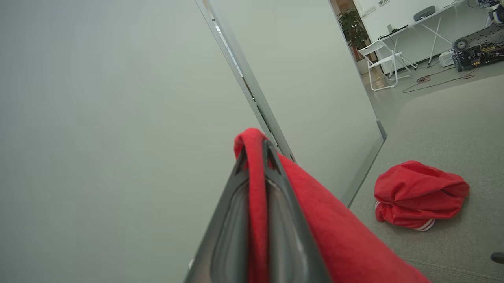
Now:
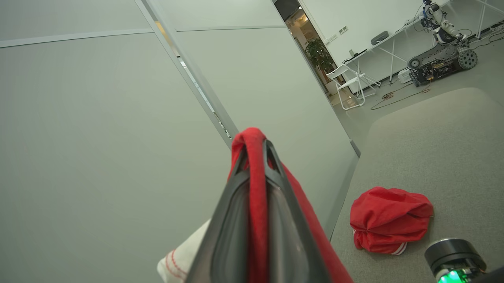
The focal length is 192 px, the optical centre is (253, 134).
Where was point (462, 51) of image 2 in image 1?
out of view
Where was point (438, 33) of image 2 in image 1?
[495, 11]
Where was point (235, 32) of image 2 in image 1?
out of view
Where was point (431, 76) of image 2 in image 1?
[478, 61]
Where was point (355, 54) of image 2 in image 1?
[393, 30]
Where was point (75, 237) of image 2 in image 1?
[107, 179]
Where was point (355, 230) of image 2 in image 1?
[379, 202]
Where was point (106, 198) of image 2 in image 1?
[136, 146]
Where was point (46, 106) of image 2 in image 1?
[81, 52]
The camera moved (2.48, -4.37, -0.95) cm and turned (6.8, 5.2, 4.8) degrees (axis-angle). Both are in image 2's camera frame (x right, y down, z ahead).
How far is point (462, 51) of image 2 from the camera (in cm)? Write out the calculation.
Match in image 1: out of view, so can't triangulate
Estimated depth ~ 188.6 cm
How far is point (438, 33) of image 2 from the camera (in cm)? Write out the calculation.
Match in image 1: (495, 11)
Lens distortion: too large to triangulate
Estimated depth ~ 196.1 cm
